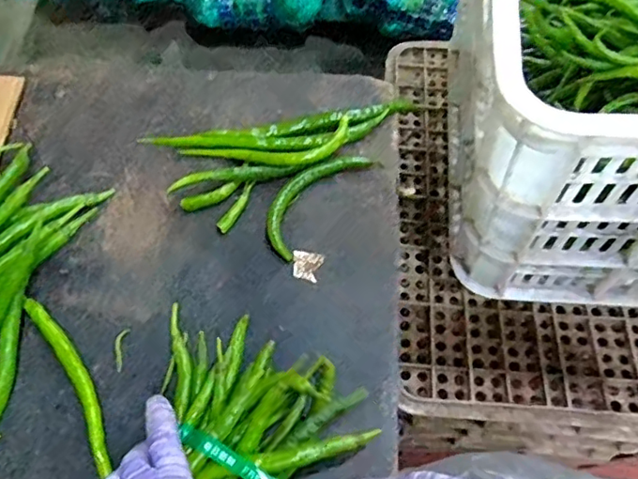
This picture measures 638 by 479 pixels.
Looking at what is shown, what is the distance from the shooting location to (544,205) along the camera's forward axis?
463mm

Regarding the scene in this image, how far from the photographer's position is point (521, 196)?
0.464 m

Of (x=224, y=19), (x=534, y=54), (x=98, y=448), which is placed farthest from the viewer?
(x=224, y=19)

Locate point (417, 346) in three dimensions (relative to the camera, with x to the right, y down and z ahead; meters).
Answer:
(0.124, 0.134, 0.715)

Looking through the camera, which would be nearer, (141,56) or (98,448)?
(98,448)

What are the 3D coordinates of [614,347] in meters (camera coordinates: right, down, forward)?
(0.365, 0.133, 0.711)

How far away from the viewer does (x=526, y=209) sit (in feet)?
1.536

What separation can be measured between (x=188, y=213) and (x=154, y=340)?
0.417ft

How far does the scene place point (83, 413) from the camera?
0.464 meters

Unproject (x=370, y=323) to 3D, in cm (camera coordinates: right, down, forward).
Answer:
(4.6, 7.5, 51.0)

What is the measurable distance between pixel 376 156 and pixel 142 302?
0.270 metres

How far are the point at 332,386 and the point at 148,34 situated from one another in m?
1.558

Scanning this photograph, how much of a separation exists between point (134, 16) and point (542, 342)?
1.509 m

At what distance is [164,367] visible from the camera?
1.609 ft

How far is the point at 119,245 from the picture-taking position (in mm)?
535

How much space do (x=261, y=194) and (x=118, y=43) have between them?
1419 millimetres

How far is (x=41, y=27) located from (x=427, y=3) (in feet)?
3.776

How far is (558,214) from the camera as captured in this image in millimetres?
468

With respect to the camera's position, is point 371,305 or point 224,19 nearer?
point 371,305

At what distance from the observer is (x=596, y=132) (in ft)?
1.160

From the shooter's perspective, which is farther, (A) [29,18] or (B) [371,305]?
(A) [29,18]

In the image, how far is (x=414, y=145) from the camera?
0.850 m

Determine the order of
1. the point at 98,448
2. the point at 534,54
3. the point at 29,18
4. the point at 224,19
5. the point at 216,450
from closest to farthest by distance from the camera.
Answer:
the point at 216,450 < the point at 98,448 < the point at 534,54 < the point at 224,19 < the point at 29,18
